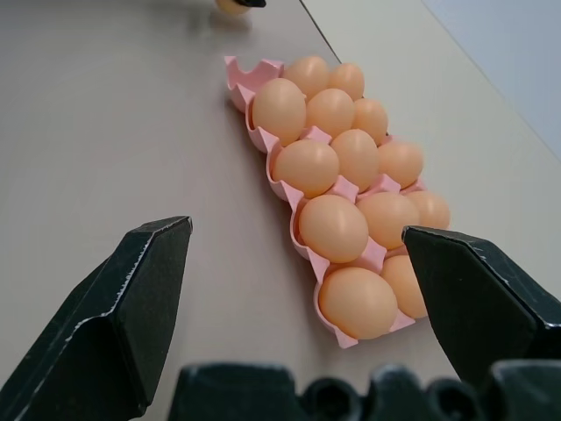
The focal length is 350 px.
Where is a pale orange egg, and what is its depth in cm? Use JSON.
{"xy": [279, 104], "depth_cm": 23.8}
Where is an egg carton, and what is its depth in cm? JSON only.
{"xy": [285, 192], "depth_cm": 21.2}
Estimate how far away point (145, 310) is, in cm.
6.7
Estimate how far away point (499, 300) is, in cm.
6.4
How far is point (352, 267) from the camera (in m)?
0.20
